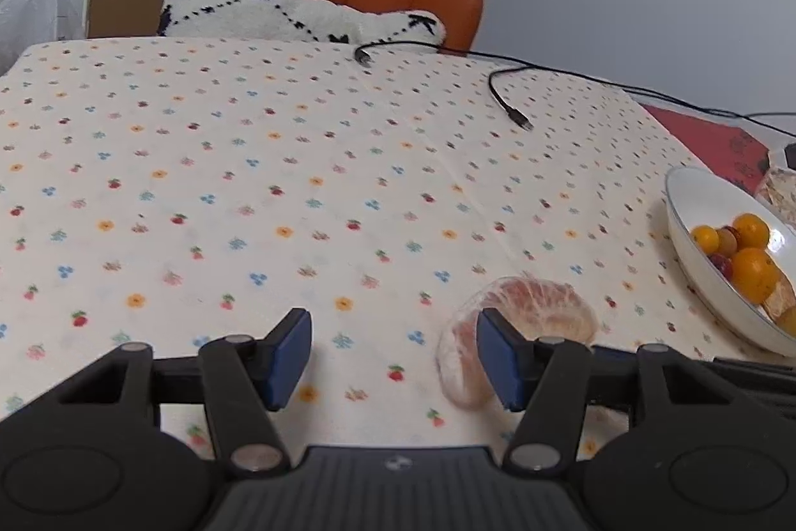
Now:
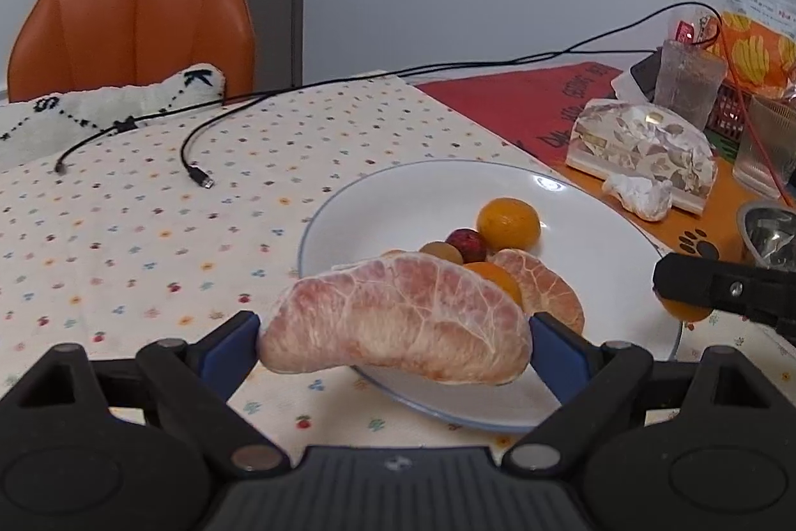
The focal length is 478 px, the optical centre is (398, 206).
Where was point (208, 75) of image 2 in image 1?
[432, 24]
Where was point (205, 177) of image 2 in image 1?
[525, 120]
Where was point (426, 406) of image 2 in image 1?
[768, 321]
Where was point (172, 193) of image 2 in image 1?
[498, 123]
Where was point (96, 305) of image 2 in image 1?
[480, 198]
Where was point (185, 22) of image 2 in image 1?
out of view
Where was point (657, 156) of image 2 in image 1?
out of view
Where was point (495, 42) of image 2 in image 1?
[655, 81]
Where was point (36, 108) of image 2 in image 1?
out of view
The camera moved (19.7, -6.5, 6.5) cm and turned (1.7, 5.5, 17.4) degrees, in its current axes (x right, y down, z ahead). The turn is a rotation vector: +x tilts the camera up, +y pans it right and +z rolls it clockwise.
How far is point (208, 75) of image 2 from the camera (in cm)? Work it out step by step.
Same point in image 1: (432, 24)
Lens distortion: too large to triangulate
Depth by eye ≈ 70.0 cm
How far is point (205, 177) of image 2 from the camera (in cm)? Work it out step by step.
Same point in image 1: (525, 120)
Lens distortion: too large to triangulate
Depth by eye ≈ 35.1 cm
